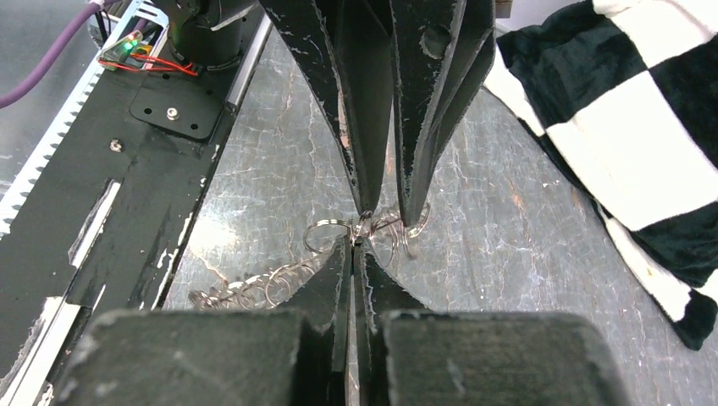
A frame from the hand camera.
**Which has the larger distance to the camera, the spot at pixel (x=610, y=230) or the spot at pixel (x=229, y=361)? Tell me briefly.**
Probably the spot at pixel (x=610, y=230).

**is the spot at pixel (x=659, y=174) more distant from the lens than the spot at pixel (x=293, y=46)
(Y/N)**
Y

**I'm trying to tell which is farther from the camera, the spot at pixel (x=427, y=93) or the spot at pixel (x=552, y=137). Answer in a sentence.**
My answer is the spot at pixel (x=552, y=137).

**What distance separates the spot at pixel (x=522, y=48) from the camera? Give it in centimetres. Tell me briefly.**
Looks like 49 centimetres.

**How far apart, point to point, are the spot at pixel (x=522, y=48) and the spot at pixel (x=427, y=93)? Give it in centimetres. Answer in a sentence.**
I get 47 centimetres.

